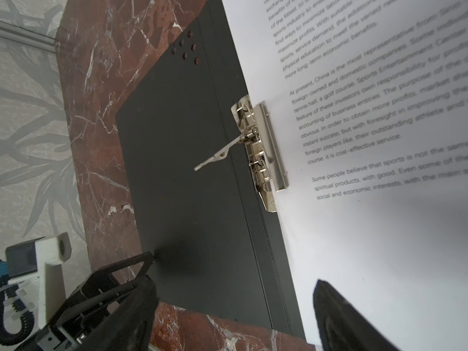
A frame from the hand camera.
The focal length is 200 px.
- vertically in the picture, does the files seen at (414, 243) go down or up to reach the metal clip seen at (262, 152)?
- up
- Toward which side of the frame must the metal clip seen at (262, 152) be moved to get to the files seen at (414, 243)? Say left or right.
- right
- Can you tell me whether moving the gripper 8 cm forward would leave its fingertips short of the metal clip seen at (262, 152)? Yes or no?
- yes
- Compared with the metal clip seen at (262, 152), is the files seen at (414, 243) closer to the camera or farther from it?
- closer
